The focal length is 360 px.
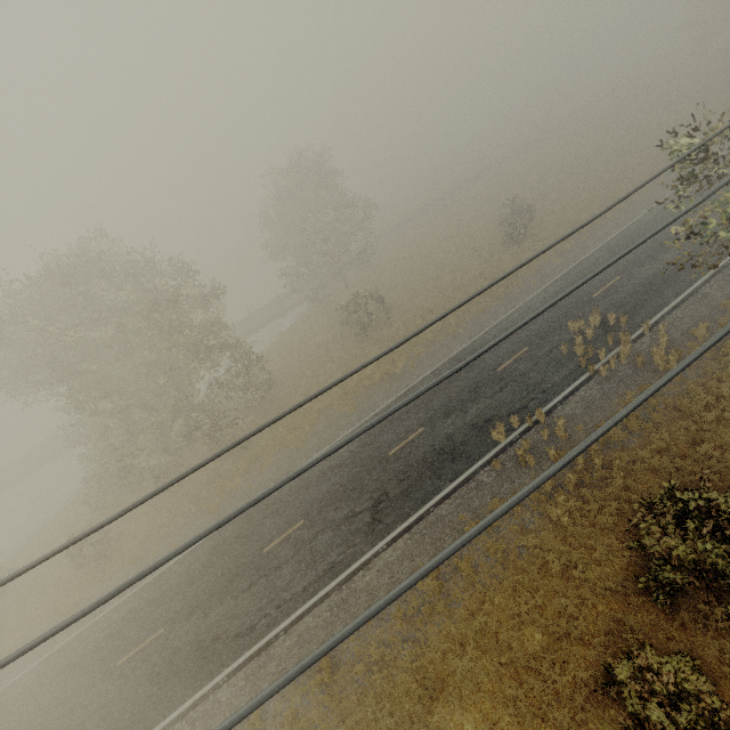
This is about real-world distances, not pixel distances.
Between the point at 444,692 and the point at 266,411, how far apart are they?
20978 millimetres

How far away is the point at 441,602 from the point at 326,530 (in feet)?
19.8

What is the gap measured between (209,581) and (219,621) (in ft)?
7.49

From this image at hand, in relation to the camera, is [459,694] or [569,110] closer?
[459,694]

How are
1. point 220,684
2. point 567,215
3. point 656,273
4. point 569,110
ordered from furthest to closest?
point 569,110, point 567,215, point 656,273, point 220,684

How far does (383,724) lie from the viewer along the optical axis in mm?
10477

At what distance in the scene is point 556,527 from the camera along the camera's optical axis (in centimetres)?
1277

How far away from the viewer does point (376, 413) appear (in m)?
21.5

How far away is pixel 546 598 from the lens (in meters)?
11.4

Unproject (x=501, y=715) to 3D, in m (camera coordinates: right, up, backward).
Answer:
(3.68, -9.47, -9.85)

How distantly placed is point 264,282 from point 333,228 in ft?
114

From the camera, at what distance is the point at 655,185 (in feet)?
94.1

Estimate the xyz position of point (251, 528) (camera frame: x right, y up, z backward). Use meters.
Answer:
(-5.77, -8.32, -18.56)

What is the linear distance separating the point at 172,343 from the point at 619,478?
2099 cm

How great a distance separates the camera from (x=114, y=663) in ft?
52.0

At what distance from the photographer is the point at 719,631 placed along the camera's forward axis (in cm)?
923

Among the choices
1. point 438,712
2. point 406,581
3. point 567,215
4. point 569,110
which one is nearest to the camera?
point 406,581

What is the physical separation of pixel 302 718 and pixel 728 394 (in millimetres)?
18333

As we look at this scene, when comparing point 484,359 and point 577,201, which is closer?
point 484,359

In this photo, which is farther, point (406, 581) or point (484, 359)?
point (484, 359)
